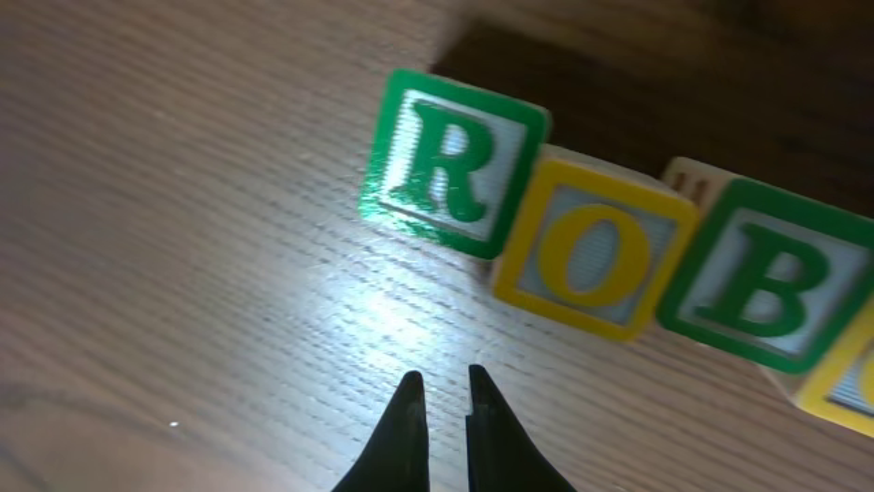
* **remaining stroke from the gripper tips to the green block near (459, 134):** 0.9cm
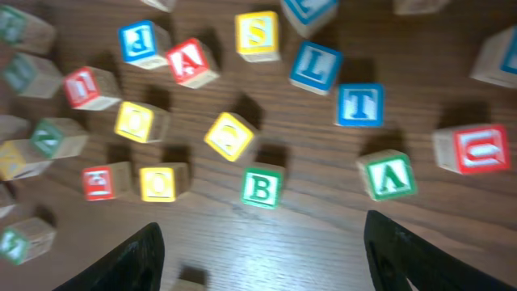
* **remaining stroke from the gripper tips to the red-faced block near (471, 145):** 8.9cm
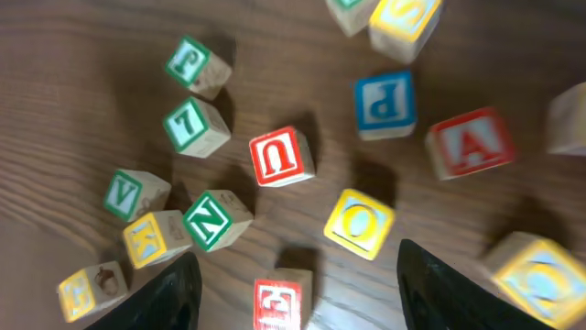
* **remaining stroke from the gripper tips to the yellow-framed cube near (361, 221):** 6.1cm
